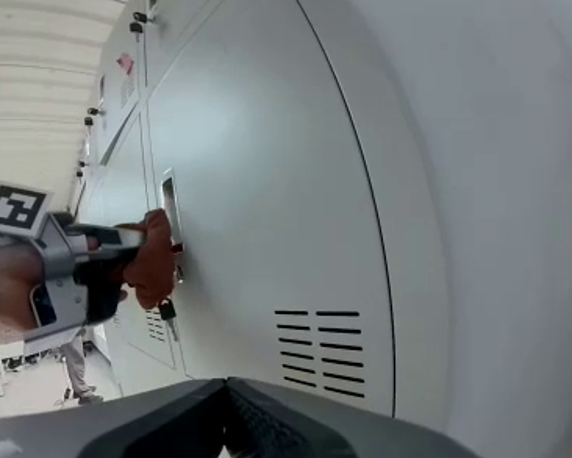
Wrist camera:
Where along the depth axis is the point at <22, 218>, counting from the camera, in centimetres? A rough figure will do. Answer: 13 centimetres
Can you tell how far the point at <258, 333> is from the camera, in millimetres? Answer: 188 millimetres
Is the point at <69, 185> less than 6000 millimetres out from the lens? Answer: Yes
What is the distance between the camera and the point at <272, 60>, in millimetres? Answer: 175 millimetres
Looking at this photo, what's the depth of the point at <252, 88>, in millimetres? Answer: 188 millimetres
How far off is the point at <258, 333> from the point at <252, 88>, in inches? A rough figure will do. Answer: 8 inches
